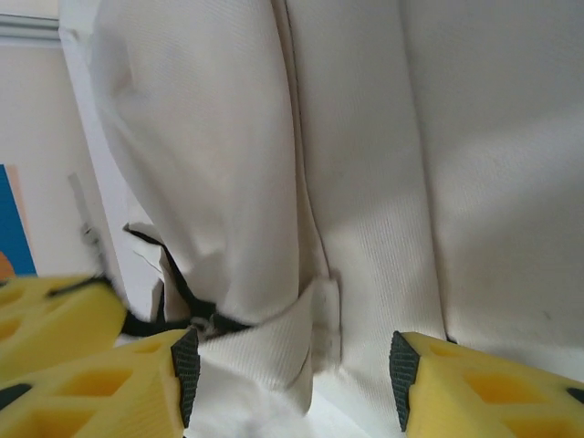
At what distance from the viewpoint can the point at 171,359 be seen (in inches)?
2.95

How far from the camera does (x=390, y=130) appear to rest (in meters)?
0.10

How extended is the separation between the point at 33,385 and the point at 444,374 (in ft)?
0.25

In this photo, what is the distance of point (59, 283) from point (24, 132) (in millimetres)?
701

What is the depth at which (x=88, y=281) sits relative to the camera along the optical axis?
0.382 ft

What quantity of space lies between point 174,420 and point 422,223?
0.08 metres

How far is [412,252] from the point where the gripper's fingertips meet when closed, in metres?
0.04

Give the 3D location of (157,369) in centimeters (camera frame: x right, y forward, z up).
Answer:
(-2.6, 6.9, -2.9)

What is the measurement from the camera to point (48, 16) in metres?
0.64

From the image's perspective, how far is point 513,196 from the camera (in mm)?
89

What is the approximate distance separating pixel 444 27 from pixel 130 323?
133 millimetres

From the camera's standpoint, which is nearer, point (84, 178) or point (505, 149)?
point (505, 149)

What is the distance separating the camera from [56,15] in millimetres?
636

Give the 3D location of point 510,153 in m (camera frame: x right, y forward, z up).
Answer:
(0.055, 0.087, 0.016)

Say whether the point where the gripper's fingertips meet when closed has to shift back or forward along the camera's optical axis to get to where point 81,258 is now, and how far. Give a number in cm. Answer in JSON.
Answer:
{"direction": "forward", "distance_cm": 62.0}

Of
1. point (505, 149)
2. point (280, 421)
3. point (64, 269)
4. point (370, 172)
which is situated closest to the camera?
point (505, 149)

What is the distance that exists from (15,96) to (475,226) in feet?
2.65

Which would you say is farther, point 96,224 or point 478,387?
point 96,224

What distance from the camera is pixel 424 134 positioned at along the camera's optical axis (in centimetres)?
10.0

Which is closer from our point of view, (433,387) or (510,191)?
(433,387)

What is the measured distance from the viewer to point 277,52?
109 mm

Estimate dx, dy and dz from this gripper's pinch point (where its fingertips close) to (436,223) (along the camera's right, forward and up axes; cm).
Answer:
(4.2, 1.1, 3.3)

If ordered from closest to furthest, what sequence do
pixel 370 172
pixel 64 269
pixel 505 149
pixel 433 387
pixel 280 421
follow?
pixel 433 387 < pixel 505 149 < pixel 370 172 < pixel 280 421 < pixel 64 269

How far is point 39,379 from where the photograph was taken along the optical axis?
2.58 inches

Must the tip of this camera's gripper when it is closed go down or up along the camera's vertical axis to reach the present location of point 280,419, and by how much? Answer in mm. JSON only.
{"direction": "down", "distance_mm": 107}

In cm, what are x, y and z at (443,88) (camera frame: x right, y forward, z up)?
(4.1, 9.4, 3.4)

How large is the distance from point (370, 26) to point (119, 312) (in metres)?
0.12
